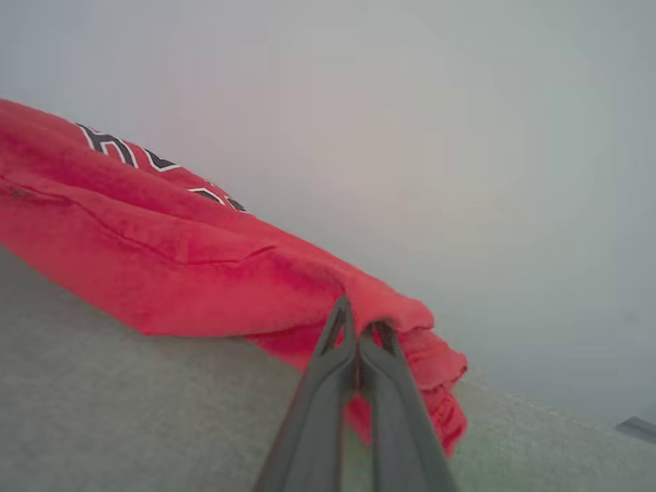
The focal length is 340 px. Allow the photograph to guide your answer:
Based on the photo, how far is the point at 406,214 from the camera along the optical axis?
0.871ft

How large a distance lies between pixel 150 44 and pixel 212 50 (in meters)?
0.05

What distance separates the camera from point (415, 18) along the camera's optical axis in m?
0.18

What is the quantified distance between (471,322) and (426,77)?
22.8 cm

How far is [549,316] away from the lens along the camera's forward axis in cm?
28.6

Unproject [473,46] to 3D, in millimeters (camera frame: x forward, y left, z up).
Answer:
(183, -82, 113)

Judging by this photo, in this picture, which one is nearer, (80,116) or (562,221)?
(562,221)

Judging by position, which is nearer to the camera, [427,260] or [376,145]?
[376,145]

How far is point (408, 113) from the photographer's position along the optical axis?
21.6 centimetres

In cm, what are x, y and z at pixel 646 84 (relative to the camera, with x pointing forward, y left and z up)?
(17.5, -18.4, 9.4)

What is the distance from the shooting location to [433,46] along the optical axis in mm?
189

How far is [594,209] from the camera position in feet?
0.71

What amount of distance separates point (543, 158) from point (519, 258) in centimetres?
8.6

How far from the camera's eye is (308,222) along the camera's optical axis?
30.0 cm

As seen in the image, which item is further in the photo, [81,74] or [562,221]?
[81,74]

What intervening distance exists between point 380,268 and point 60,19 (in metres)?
0.32

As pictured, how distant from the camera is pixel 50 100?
300 millimetres

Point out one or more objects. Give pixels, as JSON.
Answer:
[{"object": "garment", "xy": [143, 252]}]
